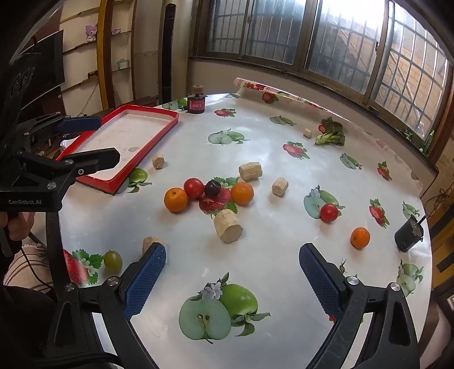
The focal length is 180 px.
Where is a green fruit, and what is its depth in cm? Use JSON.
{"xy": [204, 319], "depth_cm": 15.7}
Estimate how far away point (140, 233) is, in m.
0.218
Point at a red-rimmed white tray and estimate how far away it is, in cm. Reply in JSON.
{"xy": [133, 128], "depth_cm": 39.3}
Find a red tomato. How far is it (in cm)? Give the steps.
Pixel: (194, 187)
Endpoints: (188, 179), (200, 196)
Apparent size = sqrt((200 - 188)**2 + (196 - 179)**2) = 21 px
Real size ~ 3.3 cm
Distance from the camera = focal length * real size / apparent size = 180 * 3.3 / 21 = 28.3 cm
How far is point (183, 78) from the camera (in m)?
1.728
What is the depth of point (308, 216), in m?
0.276
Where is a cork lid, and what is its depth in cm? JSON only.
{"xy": [196, 88], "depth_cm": 45.3}
